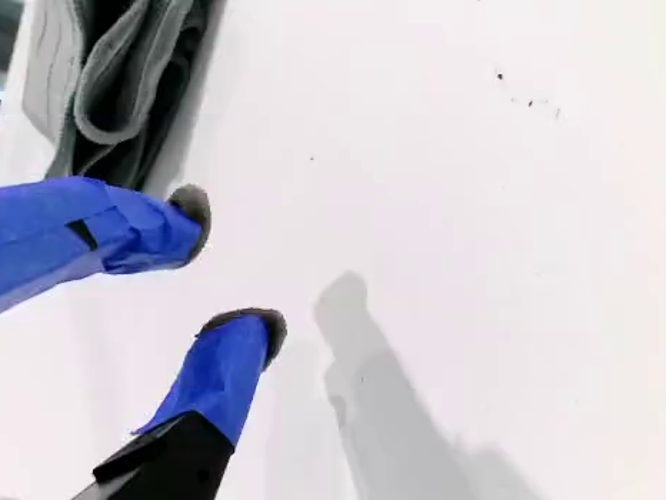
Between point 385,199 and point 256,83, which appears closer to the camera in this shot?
point 385,199

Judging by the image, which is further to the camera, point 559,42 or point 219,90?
point 219,90

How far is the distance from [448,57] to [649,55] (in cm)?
4.6

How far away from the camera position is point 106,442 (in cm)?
26.1

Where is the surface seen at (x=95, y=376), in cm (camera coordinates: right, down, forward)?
(-10.6, 5.6, 28.4)

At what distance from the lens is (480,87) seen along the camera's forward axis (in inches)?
5.25

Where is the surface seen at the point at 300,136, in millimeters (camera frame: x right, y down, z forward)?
(-9, -33, 186)

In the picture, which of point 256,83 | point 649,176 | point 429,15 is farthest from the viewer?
point 256,83

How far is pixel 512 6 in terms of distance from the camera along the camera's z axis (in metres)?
0.13

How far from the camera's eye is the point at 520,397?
0.12 meters

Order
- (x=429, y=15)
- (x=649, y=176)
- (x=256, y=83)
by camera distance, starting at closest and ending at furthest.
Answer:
(x=649, y=176)
(x=429, y=15)
(x=256, y=83)

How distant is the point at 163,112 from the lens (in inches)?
10.62

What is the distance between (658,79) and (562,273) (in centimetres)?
3.4

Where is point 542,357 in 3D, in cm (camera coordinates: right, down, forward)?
(3.6, 1.9, 11.3)

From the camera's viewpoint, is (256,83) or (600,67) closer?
(600,67)

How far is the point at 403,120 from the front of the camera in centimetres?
15.1

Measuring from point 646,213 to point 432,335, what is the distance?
0.159 feet

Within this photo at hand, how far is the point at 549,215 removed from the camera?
116 mm

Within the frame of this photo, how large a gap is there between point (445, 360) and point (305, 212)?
6.5cm

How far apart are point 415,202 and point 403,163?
0.035ft

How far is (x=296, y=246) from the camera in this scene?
0.587 ft

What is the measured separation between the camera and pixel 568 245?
11.2 centimetres

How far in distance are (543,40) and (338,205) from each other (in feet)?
0.21
